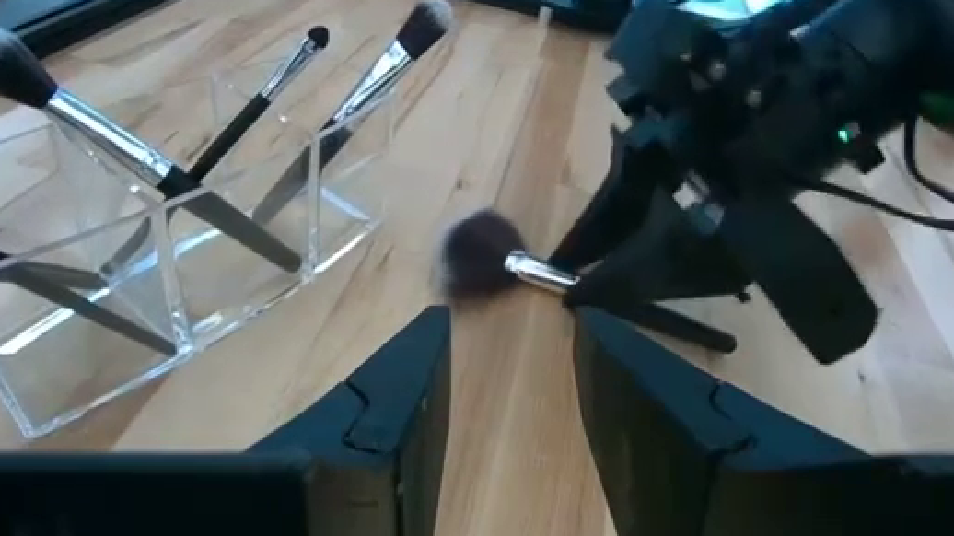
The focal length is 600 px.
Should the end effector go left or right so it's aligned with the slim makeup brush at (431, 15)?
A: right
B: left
B
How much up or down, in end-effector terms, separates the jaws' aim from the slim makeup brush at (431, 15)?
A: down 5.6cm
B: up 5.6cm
B
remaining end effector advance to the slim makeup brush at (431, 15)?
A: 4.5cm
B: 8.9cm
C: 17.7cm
C
